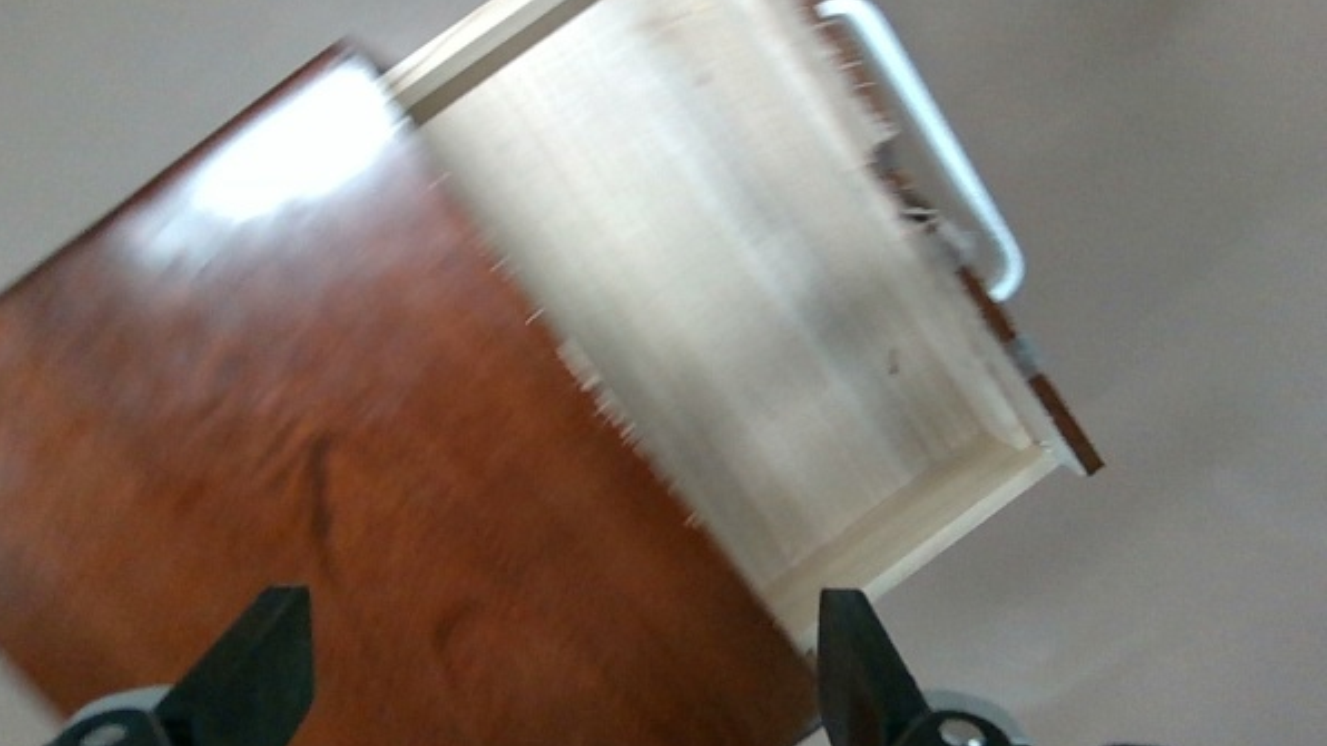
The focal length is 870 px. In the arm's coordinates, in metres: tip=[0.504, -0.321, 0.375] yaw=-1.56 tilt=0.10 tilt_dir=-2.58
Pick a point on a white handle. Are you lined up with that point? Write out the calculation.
White handle: at (889, 63)
Spot straight below the gripper: (570, 364)
Gap right in the picture ~ 0.151 m
Gap up in the picture ~ 0.117 m
Picture right, in the arm's axes = (cos(yaw), sin(yaw)) = (cos(-1.56), sin(-1.56)) = (0.011, -1.000)
Picture up, in the arm's axes = (-sin(yaw), cos(yaw)) = (1.000, 0.011)
Move = gap right * picture right + gap up * picture up = 0.151 * (0.011, -1.000) + 0.117 * (1.000, 0.011) = (0.119, -0.150) m
New position = tip + move = (0.504, -0.321) + (0.119, -0.150) = (0.623, -0.471) m
Length of the move = sqrt(0.119**2 + (-0.150)**2) = 0.191 m
Lined up (within 0.02 m)? 0.191 >= 0.02, so no
